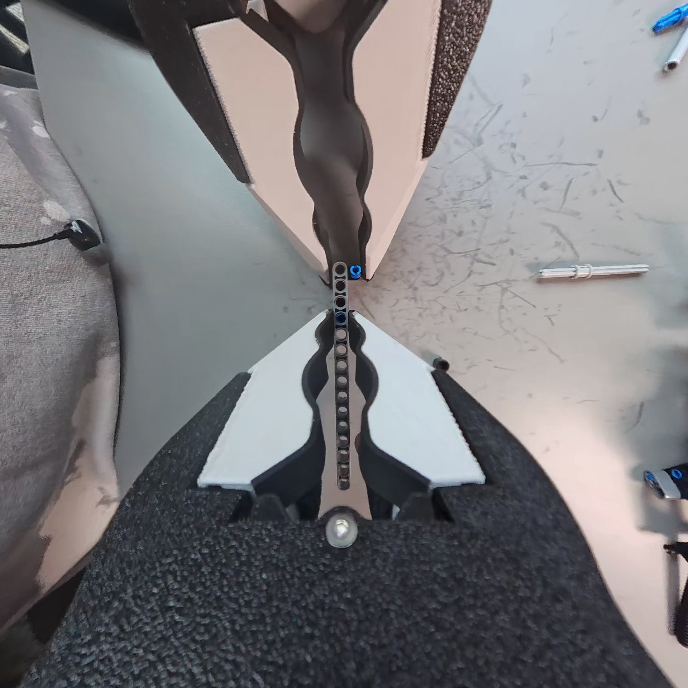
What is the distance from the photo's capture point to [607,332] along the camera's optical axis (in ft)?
0.528

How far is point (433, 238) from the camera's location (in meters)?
0.158

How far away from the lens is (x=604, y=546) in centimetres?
17.9

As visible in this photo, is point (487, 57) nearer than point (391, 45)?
No

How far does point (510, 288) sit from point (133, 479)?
0.260m

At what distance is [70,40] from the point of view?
0.152m

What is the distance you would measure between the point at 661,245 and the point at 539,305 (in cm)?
6.7

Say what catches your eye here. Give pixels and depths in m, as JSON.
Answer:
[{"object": "blue pin", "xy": [340, 317], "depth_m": 0.146}]

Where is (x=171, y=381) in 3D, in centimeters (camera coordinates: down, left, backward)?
(2.3, 10.6, -17.7)

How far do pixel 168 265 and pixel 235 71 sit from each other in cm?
11.4

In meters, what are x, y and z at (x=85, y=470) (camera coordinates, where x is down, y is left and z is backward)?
(0.079, 0.162, -0.182)

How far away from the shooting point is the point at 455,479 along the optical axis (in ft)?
0.210

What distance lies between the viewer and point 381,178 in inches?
4.32

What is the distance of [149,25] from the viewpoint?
7.6 cm

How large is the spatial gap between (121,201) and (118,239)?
0.021 metres

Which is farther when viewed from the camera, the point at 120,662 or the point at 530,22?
the point at 530,22

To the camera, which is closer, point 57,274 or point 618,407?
point 57,274

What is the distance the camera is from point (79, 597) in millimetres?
48
